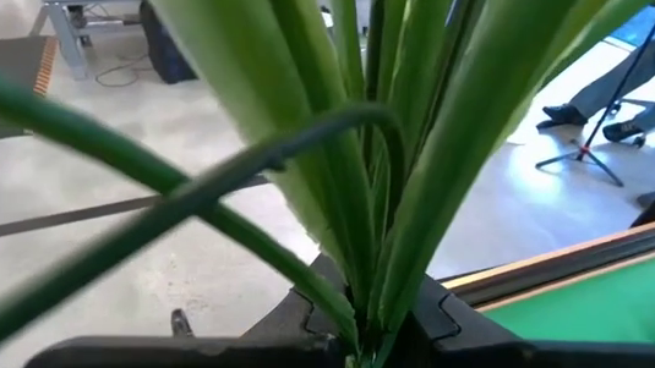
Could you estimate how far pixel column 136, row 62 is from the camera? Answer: 2.66 metres
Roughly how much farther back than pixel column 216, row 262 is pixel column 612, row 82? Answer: 0.94 metres
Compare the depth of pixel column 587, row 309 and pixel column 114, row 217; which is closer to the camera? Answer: Pixel column 587, row 309
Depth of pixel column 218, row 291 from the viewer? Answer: 1.33 metres
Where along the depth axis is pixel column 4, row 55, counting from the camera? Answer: 2.60 metres
